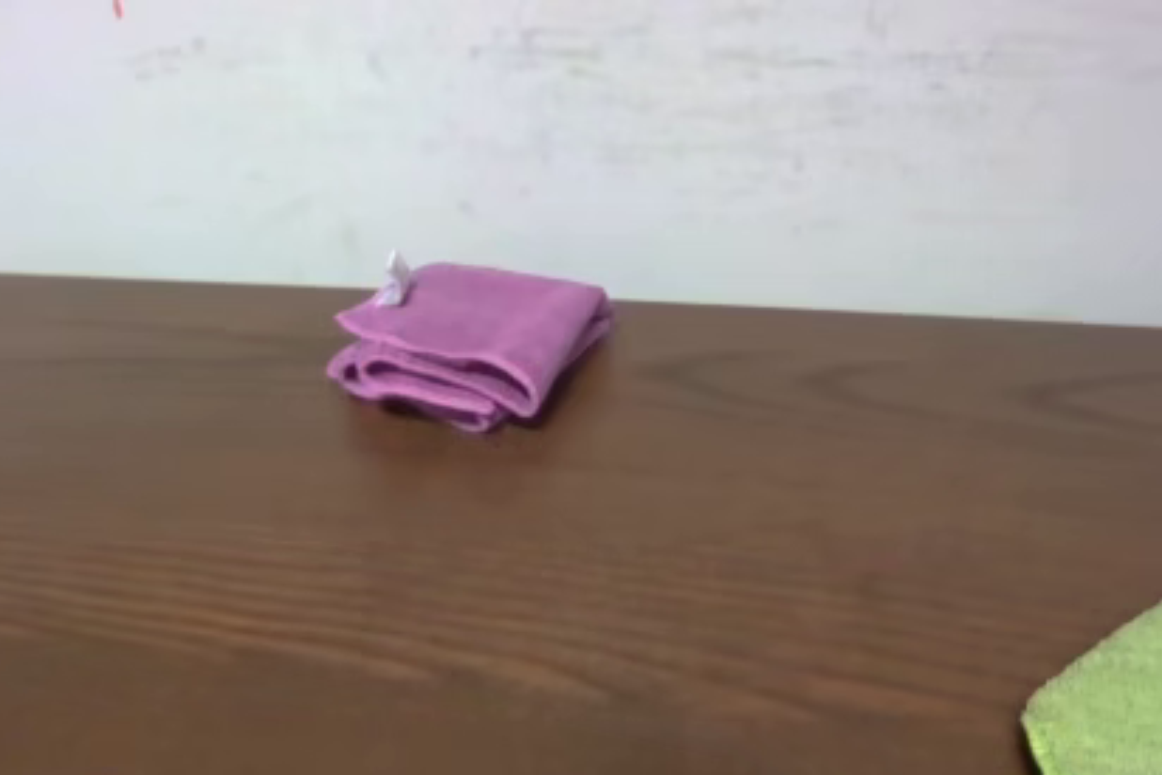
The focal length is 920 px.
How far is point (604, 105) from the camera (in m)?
0.57
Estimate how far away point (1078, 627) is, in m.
0.35
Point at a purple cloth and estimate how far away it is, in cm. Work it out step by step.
Location: (463, 353)
Edges: (343, 326), (568, 364)
Span in the image = √((568 - 343)² + (364 - 326)²) = 228 px
Physical span ≈ 11.7 cm
Depth = focal length × physical span / span in the image = 920 × 11.7 / 228 = 47.2 cm
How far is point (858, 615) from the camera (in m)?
0.35
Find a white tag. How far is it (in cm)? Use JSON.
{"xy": [393, 294], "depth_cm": 50.0}
